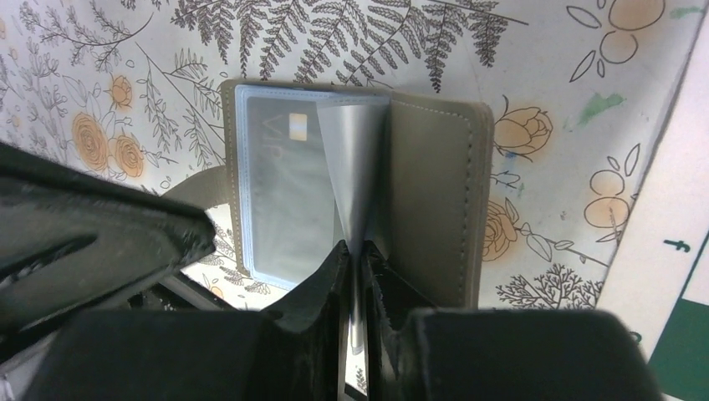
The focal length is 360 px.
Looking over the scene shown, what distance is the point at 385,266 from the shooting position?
11.1 cm

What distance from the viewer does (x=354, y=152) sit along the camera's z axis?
0.119 meters

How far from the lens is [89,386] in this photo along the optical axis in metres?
0.030

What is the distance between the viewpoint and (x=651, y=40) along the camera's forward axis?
4.02 inches

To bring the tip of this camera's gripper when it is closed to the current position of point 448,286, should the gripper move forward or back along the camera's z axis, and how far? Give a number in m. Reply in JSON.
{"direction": "back", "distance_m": 0.040}

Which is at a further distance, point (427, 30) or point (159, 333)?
point (427, 30)

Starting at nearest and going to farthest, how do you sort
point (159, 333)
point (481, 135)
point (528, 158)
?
point (159, 333) → point (481, 135) → point (528, 158)

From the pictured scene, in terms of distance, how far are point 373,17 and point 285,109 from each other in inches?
2.00

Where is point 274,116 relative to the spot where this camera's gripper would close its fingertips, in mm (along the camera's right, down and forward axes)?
(-35, -56, 7)

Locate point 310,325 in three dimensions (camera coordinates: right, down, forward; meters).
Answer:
(-0.009, 0.022, 0.065)

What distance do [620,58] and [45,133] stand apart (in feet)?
1.139

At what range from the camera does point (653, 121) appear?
107mm

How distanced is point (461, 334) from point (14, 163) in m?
0.142

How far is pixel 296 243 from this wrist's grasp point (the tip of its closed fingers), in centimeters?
3.3

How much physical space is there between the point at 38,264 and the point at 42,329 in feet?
0.079

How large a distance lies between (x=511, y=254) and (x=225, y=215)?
14.7cm

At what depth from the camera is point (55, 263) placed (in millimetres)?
110

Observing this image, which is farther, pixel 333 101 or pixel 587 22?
pixel 333 101

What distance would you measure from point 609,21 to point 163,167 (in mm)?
222

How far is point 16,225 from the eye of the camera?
0.102 metres

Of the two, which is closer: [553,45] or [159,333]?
[159,333]

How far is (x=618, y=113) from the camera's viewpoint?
0.110m

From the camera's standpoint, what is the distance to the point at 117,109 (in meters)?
0.219

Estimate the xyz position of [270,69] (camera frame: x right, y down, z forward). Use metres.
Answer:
(-0.039, -0.061, 0.162)

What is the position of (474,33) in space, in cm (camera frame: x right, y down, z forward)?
(4.0, -5.8, 12.2)

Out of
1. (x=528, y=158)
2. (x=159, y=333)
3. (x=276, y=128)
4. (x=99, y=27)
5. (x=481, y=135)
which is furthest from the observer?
(x=99, y=27)

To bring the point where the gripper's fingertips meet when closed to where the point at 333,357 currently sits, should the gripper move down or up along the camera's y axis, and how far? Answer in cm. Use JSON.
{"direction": "down", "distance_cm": 2.1}
